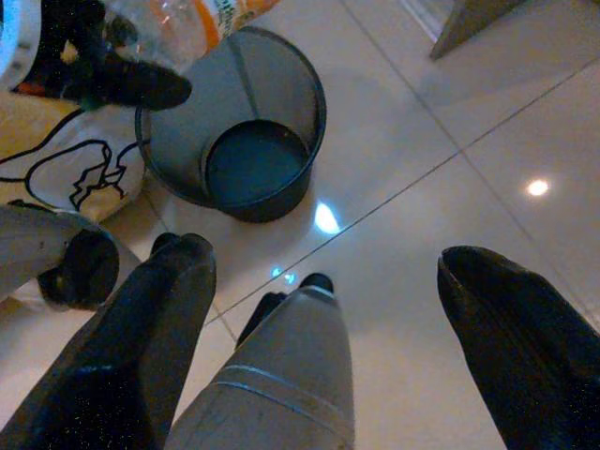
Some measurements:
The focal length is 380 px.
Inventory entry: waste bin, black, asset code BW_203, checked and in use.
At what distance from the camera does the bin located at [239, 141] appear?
Estimated at 28.7 in.

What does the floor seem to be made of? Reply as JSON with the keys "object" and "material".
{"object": "floor", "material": "glossy tile"}

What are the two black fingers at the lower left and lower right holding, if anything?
They are holding nothing; they are spread apart with empty space between them.

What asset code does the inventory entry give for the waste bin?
BW_203

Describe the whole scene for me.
The camera looks down at a shiny, pale tiled floor with an open black bin standing on it. A clear plastic bottle with an orange label is near the top left, beside a dark hand-like shape, and a yellow and white item with black line drawing lies to the left of the bin. Two black gripper fingers and some grey, rounded limb-like shapes fill the lower part of the view.

